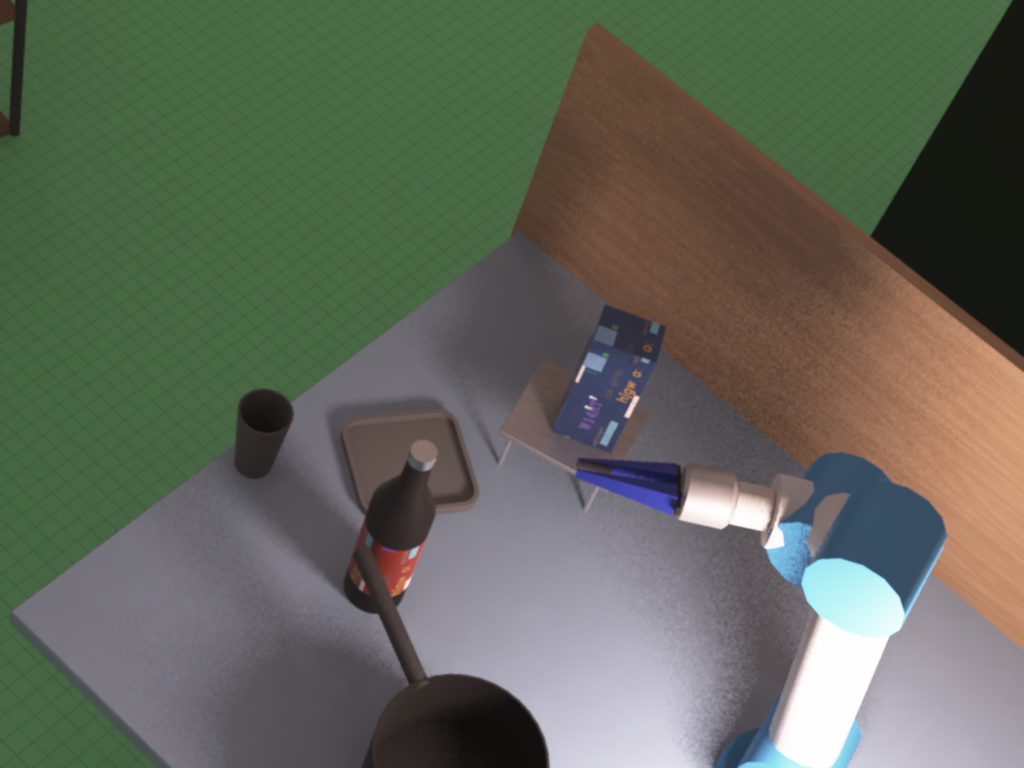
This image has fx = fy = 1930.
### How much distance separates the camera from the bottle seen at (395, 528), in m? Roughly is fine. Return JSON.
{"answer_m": 2.2}

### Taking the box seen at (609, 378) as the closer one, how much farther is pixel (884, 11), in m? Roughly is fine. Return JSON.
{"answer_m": 2.1}

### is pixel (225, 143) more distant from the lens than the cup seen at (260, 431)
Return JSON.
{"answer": true}

